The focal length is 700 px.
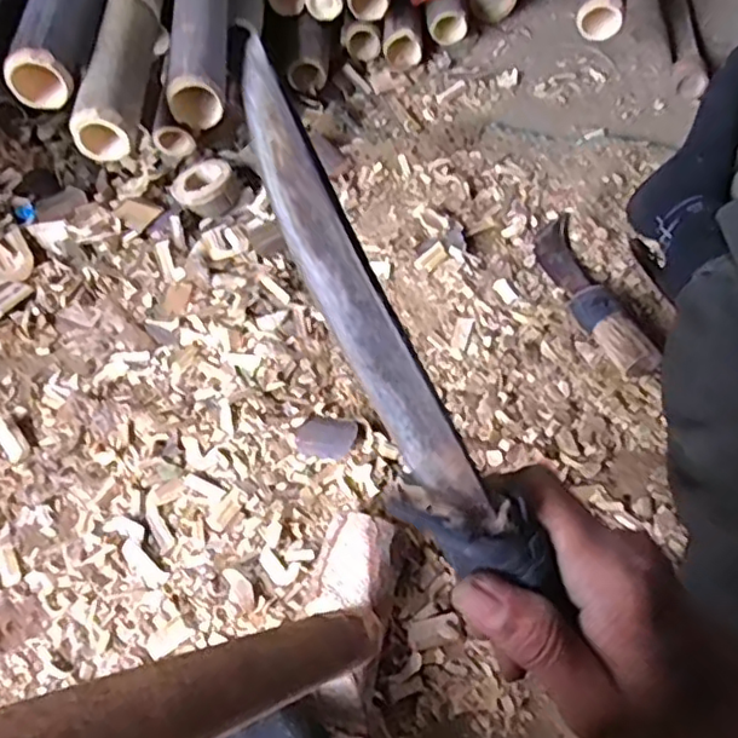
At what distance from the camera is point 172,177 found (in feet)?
2.899

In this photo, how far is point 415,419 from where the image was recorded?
0.242 meters

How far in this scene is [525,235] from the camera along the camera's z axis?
852 mm

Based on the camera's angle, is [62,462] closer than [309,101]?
Yes

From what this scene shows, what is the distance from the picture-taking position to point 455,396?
735 mm

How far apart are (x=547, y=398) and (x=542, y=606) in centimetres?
50.3

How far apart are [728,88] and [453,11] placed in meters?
0.401

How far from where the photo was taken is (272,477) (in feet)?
2.255

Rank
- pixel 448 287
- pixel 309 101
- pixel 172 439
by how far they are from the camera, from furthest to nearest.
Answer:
pixel 309 101 > pixel 448 287 > pixel 172 439

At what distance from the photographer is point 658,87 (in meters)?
1.003

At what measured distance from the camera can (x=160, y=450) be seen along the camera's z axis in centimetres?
70.2

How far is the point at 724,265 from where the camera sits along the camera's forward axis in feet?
2.302

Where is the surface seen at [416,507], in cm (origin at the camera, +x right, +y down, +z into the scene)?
(4.5, 13.2, 66.4)

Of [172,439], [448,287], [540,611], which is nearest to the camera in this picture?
[540,611]

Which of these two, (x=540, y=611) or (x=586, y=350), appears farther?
(x=586, y=350)

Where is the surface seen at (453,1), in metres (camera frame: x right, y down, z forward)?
(0.120, -0.524, 0.998)

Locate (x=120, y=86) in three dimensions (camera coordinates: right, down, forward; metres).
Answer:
(-0.262, -0.298, 0.738)

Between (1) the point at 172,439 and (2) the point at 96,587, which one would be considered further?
(1) the point at 172,439

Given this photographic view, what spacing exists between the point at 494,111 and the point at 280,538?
0.659 m

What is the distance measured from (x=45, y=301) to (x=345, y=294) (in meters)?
0.681

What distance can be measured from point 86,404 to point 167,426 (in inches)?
3.51

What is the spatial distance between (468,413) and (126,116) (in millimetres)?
473

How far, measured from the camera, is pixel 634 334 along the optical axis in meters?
0.734
